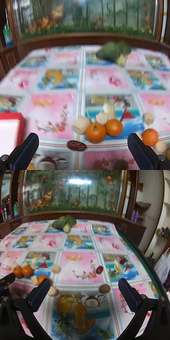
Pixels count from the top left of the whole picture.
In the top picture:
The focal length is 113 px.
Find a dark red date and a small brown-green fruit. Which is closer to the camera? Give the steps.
Dark red date: at (76, 145), depth ~ 17.3 cm
Small brown-green fruit: at (121, 165), depth ~ 15.0 cm
Compare the depths: 15.0 < 17.3
Answer: small brown-green fruit
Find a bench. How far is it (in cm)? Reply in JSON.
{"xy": [54, 117], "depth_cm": 22.8}
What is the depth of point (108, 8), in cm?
91.5
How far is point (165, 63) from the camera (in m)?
0.44
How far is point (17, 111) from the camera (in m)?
0.24
